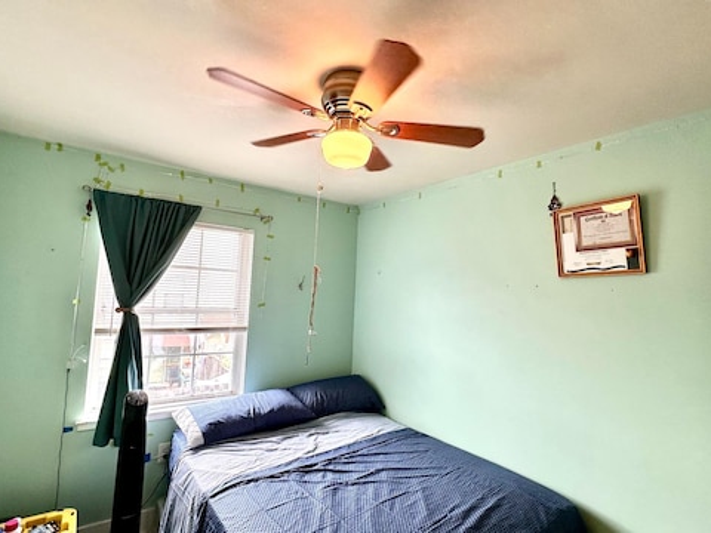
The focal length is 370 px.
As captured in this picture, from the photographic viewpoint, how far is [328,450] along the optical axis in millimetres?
2326

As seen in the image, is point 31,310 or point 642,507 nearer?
point 642,507

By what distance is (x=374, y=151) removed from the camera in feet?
5.68

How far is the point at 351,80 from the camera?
139cm

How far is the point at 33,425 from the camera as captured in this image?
2.11 m

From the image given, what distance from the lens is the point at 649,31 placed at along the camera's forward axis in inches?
46.4

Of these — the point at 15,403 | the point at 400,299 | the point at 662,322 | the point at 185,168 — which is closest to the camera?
the point at 662,322

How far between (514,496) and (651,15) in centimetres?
207

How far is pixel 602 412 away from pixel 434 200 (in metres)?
1.68

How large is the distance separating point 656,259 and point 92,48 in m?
2.50

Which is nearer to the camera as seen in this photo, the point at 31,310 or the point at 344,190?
the point at 31,310

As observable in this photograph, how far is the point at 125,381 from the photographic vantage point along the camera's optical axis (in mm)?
2239

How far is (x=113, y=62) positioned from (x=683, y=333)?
2620 millimetres

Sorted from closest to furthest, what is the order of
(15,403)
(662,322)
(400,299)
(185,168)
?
(662,322) → (15,403) → (185,168) → (400,299)

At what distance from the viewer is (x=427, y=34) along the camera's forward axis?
1.20 m

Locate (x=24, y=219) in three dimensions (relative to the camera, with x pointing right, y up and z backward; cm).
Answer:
(-191, 27, -211)

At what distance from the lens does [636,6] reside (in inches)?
42.4

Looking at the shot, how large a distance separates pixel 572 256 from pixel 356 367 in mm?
2069

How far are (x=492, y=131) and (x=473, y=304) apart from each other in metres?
1.13

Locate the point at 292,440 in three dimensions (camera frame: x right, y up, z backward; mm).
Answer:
(-415, -1144, -2443)

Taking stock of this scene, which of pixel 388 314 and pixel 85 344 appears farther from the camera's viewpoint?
pixel 388 314

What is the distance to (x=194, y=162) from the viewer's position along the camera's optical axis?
2444 mm

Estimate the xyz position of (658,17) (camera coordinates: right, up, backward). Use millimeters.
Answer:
(896, 739, -1117)
